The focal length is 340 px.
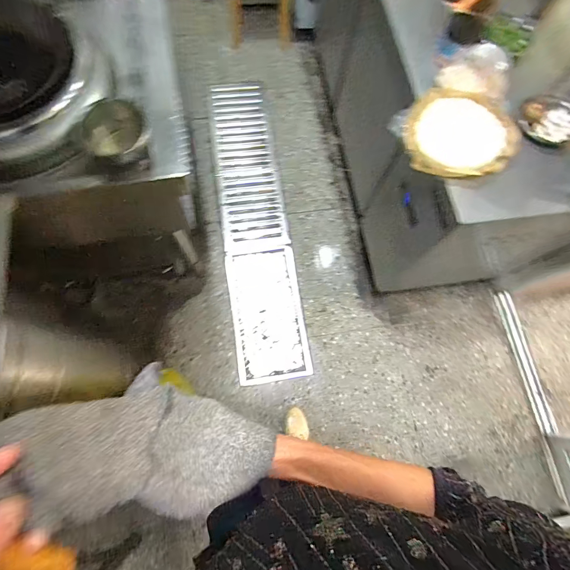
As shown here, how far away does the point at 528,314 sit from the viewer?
146.8 centimetres

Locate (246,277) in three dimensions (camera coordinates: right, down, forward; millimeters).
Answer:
(-163, -30, 1428)

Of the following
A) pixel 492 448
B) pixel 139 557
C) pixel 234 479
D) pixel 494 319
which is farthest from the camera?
pixel 494 319

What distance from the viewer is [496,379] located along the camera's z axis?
1318 millimetres

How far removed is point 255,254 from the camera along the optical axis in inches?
56.99

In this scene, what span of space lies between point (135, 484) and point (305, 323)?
1.142 meters

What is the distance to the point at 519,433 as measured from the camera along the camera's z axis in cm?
126.1

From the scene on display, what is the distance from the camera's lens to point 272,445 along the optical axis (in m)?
0.343

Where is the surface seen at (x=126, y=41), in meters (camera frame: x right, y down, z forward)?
(-0.428, -0.658, 0.910)

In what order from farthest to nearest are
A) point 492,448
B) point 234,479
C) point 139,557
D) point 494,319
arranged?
point 494,319 > point 492,448 > point 139,557 > point 234,479

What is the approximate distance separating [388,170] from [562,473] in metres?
1.233

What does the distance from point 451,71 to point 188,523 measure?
157.8cm

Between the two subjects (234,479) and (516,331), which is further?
(516,331)

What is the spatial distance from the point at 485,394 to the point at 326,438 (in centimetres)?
64.3

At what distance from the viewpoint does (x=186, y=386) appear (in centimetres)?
100.8

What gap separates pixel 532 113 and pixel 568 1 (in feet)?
1.155

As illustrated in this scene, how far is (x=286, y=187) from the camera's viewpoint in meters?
1.513

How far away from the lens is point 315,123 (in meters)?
1.649

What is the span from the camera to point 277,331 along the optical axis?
1.360m

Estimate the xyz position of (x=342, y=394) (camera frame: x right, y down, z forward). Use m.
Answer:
(0.219, 0.419, 1.292)

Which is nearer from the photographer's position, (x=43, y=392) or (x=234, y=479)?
(x=234, y=479)

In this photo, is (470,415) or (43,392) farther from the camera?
(470,415)

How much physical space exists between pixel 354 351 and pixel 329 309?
0.193 meters
